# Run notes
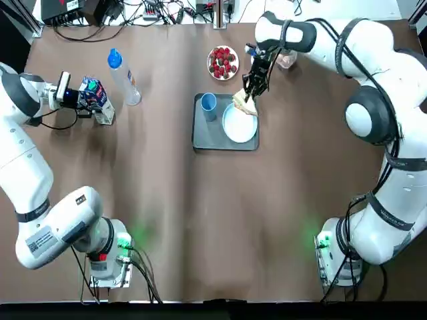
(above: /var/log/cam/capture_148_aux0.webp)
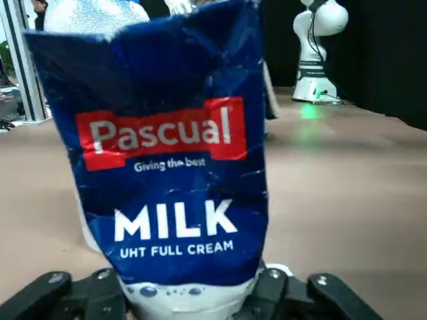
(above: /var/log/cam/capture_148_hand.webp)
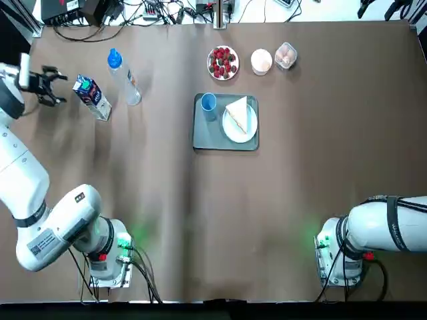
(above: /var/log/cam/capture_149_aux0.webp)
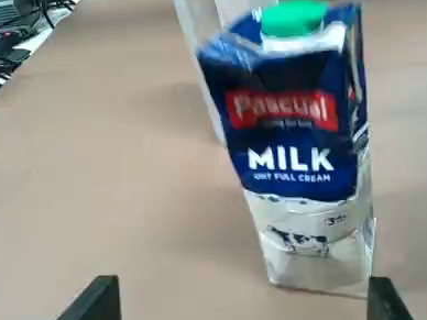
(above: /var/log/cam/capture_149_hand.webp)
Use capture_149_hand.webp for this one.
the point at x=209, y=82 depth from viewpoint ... 8 inches.
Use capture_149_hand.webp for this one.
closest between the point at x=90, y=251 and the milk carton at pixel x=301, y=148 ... The milk carton at pixel x=301, y=148.
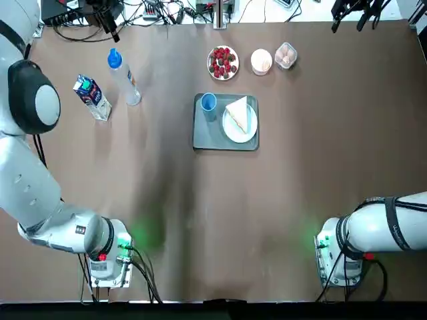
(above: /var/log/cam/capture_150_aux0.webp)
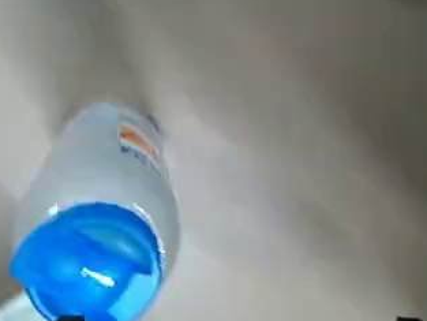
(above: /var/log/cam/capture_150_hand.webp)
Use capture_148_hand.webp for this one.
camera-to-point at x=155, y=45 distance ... 3 inches.
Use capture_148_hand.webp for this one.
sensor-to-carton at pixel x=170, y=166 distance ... 3 inches.
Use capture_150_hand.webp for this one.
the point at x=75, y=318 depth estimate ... 6 inches.
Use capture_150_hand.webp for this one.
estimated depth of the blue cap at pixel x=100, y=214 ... 10 inches.
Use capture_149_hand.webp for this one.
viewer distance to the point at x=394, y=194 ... 14 inches.
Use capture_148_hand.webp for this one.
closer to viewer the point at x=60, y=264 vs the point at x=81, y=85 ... The point at x=81, y=85.
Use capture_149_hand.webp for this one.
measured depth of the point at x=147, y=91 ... 22 inches.
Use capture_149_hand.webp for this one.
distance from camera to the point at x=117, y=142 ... 20 inches.
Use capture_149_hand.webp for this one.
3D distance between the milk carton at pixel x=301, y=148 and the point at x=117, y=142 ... 13 inches.
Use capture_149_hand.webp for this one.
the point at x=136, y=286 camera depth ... 14 inches.
